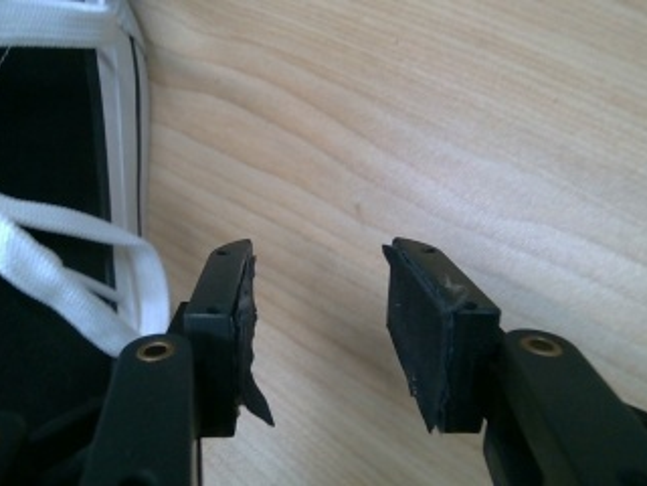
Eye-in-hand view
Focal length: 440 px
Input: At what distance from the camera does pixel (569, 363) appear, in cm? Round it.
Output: 7 cm
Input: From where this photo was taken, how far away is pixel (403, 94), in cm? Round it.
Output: 16 cm
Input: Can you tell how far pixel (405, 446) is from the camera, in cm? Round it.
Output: 13 cm
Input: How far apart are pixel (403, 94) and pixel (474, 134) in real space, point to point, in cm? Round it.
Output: 3 cm
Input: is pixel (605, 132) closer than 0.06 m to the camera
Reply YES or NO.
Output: NO
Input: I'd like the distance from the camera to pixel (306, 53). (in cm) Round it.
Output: 17 cm
